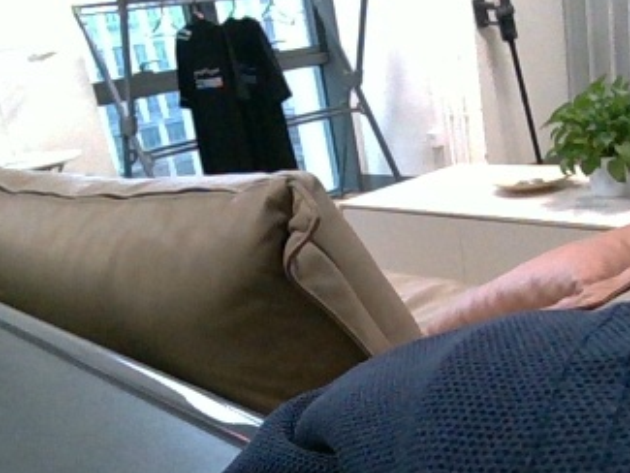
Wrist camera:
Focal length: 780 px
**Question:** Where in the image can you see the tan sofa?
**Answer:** (146, 264)

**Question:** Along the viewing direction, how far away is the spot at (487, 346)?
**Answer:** About 73 millimetres

